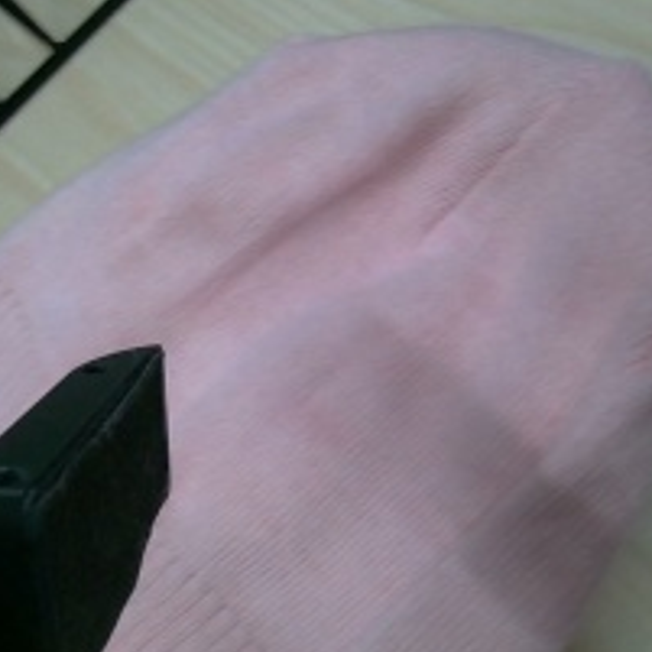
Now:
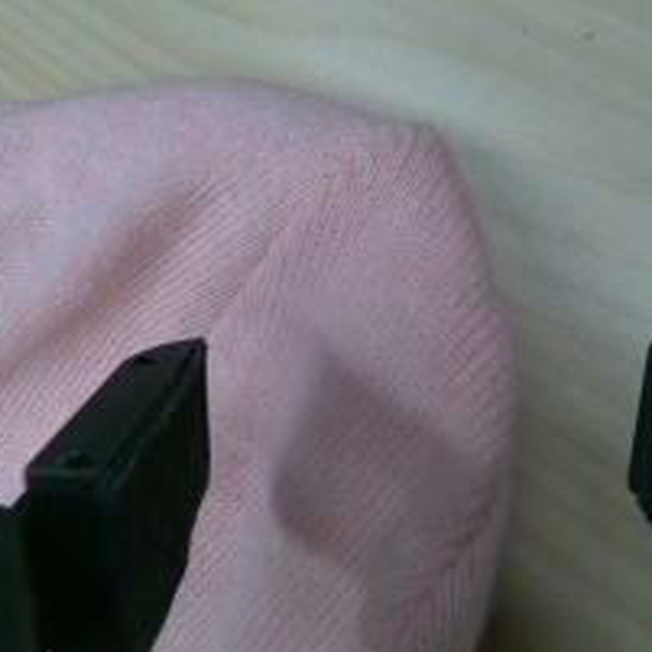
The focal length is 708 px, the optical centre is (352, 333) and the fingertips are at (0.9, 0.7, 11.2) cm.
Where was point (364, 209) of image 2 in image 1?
[596, 109]
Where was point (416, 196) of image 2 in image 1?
[634, 105]
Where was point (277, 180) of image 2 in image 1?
[532, 89]
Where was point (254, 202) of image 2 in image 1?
[513, 104]
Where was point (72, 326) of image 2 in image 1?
[352, 193]
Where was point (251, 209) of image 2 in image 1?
[510, 108]
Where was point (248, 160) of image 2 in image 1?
[509, 75]
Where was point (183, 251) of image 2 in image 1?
[450, 139]
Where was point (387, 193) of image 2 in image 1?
[614, 100]
